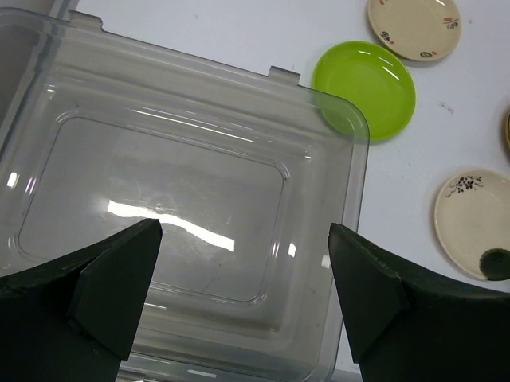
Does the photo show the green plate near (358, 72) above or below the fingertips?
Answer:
Above
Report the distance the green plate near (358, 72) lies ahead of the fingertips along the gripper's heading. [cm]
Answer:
34.0 cm
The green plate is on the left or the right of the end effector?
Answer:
Right
